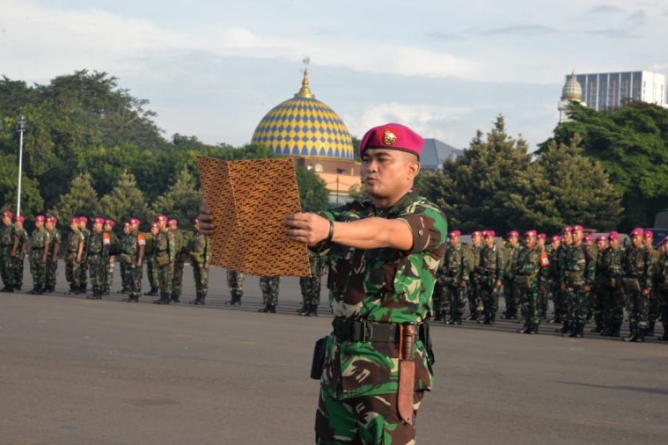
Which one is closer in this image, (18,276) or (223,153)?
(18,276)

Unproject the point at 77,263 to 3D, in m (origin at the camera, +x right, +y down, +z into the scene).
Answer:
(-5.67, 0.91, 25.51)

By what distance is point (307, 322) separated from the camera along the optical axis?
1959cm

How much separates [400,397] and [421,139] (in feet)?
3.52

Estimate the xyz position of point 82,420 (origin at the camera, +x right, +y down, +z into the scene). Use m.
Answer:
(-1.86, 1.47, 8.51)

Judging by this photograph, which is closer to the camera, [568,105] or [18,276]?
[18,276]

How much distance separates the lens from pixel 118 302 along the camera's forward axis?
22817mm

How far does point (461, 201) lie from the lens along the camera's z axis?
51556 mm

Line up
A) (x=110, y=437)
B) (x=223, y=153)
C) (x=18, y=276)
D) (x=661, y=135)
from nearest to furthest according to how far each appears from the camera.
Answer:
(x=110, y=437), (x=18, y=276), (x=661, y=135), (x=223, y=153)

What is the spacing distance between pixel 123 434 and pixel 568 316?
1193cm

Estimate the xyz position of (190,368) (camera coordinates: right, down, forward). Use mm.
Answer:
(-1462, 1493, 11743)

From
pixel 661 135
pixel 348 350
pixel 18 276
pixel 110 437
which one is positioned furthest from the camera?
pixel 661 135

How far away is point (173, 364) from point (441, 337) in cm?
613

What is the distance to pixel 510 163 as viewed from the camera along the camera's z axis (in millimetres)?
50648

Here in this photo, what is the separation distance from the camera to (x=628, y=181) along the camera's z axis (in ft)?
166

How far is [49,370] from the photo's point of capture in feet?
36.7

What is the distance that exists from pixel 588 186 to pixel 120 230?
31.1m

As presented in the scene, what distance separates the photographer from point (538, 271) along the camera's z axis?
19.6 metres

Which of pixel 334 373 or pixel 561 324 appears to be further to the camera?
pixel 561 324

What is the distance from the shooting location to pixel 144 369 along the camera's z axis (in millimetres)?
11517

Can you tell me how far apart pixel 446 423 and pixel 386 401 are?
4.43 metres

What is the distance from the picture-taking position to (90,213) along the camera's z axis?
69142mm

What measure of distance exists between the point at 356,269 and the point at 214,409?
478cm
